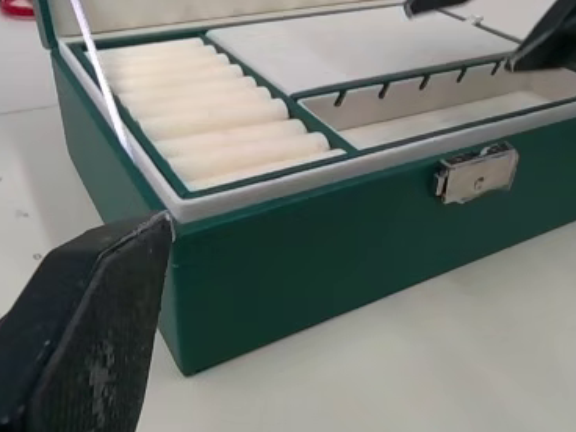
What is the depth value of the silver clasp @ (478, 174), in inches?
About 8.8 in.
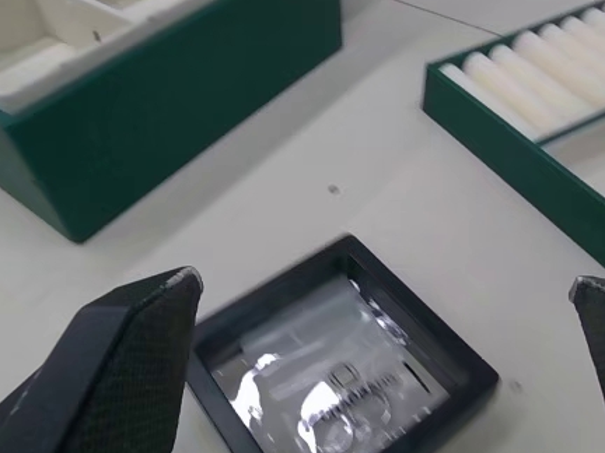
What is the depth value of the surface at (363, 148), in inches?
About 9.5 in.
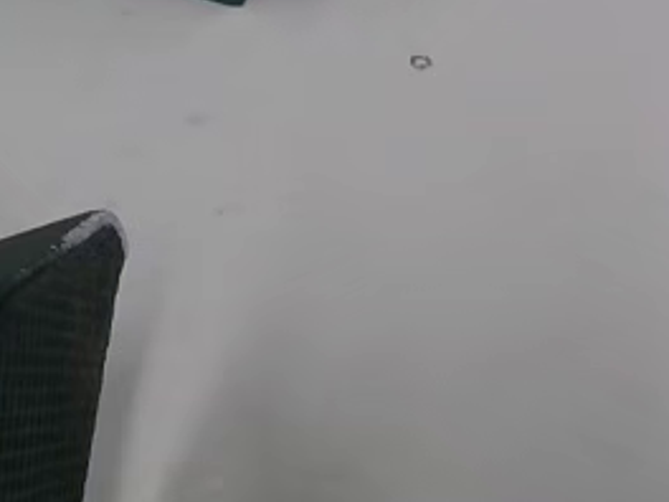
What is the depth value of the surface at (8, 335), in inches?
About 2.9 in.
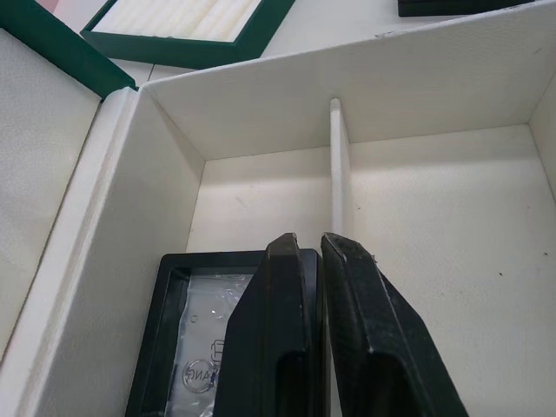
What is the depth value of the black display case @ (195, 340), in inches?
About 5.4 in.
